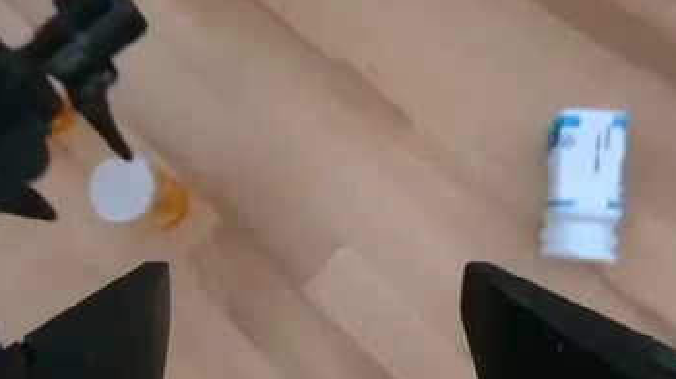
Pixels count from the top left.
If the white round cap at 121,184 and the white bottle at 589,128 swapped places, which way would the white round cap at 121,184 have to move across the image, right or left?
right
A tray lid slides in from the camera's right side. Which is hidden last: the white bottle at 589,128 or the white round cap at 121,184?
the white round cap
